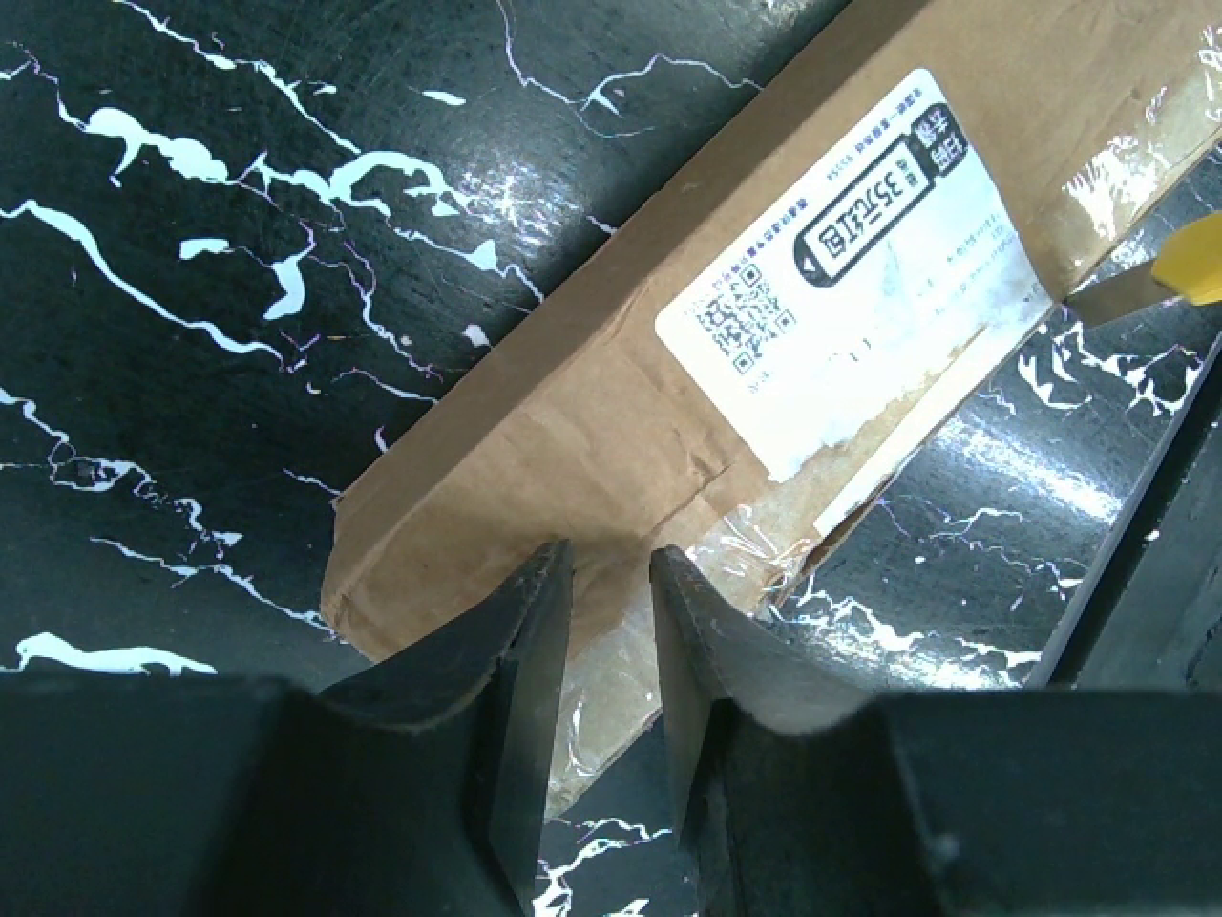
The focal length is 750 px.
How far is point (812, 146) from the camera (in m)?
0.142
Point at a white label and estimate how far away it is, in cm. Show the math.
Pixel: (850, 295)
Endpoints: (718, 407), (991, 186)
Size in pixels = sqrt((991 - 718)**2 + (407 - 186)**2) = 351 px
Physical size ~ 7.5 cm
Distance = focal length * physical size / size in pixels = 750 * 7.5 / 351 = 16.0 cm
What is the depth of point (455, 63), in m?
0.185
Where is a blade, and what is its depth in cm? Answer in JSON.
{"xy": [1131, 291], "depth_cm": 15.5}
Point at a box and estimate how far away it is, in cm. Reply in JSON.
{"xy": [936, 128], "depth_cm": 14.8}
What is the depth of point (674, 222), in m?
0.148
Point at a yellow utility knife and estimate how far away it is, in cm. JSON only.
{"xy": [1186, 272], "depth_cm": 14.0}
